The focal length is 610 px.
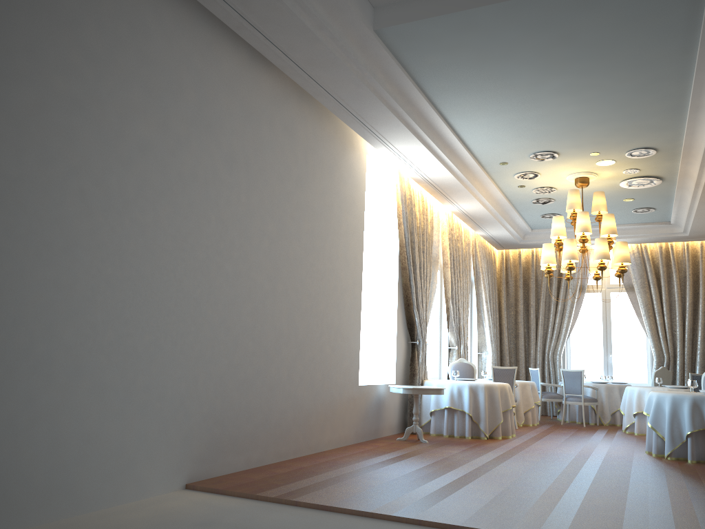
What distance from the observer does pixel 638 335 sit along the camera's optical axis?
793 inches

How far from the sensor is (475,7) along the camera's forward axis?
5604 mm

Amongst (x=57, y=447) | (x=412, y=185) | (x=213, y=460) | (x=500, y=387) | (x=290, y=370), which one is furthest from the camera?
(x=412, y=185)

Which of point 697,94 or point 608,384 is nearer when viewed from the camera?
point 697,94

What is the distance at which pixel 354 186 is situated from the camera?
8439 mm

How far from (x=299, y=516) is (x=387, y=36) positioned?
4529 millimetres

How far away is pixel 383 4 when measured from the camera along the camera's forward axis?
601 cm

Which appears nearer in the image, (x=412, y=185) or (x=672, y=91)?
(x=672, y=91)

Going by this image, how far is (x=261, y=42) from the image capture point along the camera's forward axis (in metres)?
5.84

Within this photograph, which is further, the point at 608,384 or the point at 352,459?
the point at 608,384

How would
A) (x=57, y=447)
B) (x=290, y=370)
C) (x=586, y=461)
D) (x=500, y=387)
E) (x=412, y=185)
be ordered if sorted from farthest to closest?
(x=412, y=185) → (x=500, y=387) → (x=586, y=461) → (x=290, y=370) → (x=57, y=447)

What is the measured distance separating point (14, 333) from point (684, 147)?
8664 mm

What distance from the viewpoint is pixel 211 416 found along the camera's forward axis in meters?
5.51

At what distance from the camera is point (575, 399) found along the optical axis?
12158mm

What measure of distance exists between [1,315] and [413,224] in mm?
7169

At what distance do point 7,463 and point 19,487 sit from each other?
19cm

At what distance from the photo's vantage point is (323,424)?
24.3 ft

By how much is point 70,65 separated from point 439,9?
3324mm

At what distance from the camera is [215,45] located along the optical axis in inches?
227

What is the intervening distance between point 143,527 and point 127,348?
131cm

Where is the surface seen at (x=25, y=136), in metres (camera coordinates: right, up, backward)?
(-2.11, 0.83, -3.93)

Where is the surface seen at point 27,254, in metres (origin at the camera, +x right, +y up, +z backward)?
(-2.08, 0.06, -3.91)

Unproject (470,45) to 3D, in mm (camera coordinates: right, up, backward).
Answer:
(1208, 2243, -6246)
